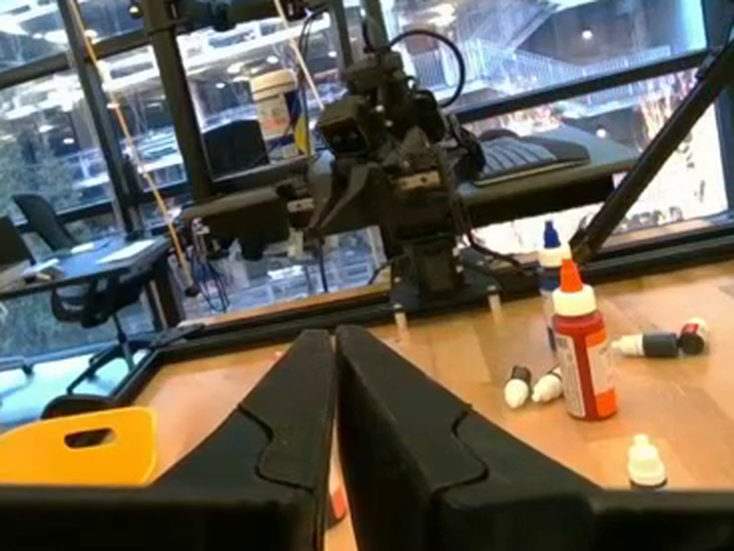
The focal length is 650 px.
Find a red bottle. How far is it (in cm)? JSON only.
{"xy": [579, 322], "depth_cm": 45.2}
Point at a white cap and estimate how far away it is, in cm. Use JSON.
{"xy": [645, 466], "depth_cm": 39.0}
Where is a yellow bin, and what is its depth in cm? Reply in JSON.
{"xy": [34, 456], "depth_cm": 50.0}
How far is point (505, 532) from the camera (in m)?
0.046
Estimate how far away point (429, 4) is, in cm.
315.3
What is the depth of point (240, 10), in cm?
125.9
